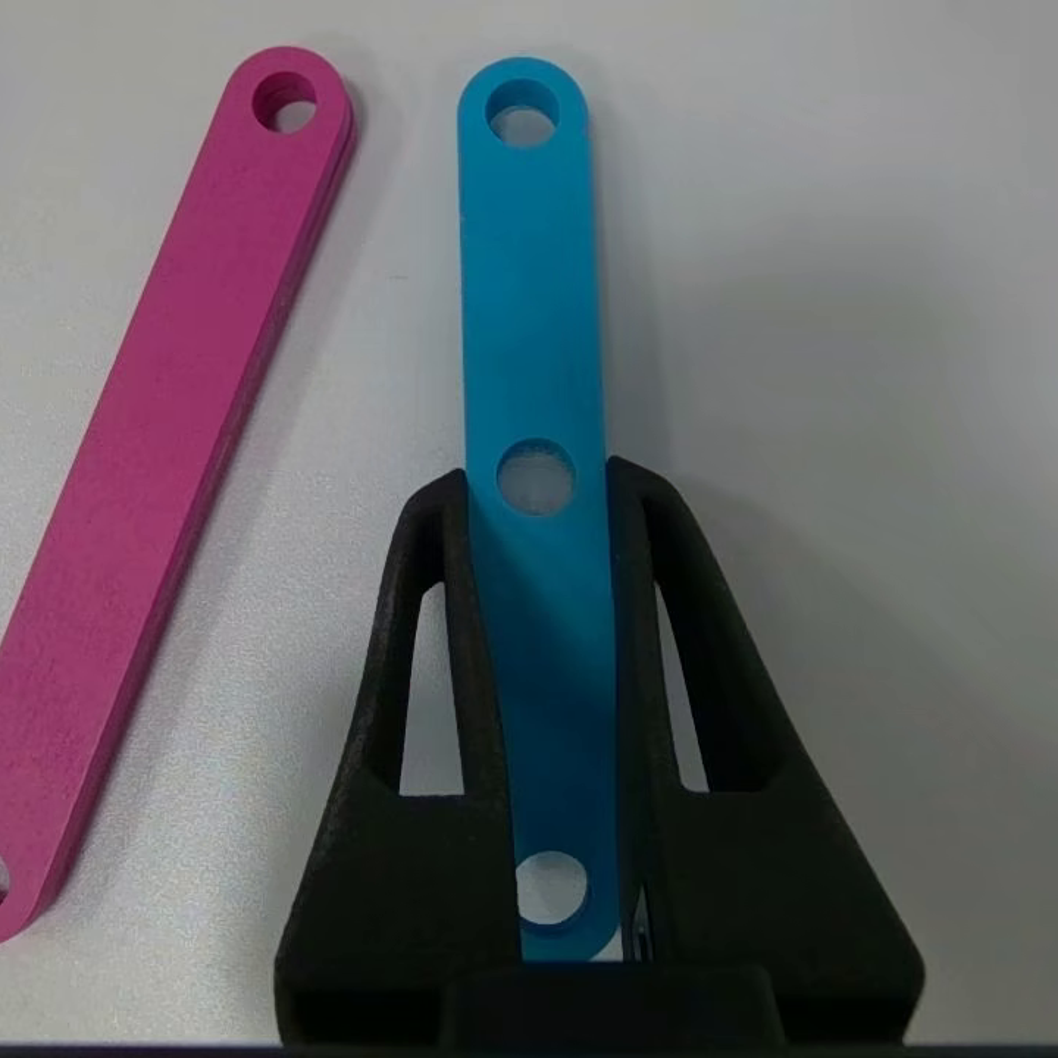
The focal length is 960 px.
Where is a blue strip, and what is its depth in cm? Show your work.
Location: (531, 296)
Endpoints: (469, 513), (605, 506)
Span in pixels = sqrt((605 - 469)^2 + (513 - 506)^2) = 136 px
Physical span: about 1.8 cm
Depth = focal length * physical span / span in pixels = 960 * 1.8 / 136 = 12.7 cm
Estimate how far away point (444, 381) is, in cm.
13.7
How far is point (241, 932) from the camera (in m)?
0.128
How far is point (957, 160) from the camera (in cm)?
13.9
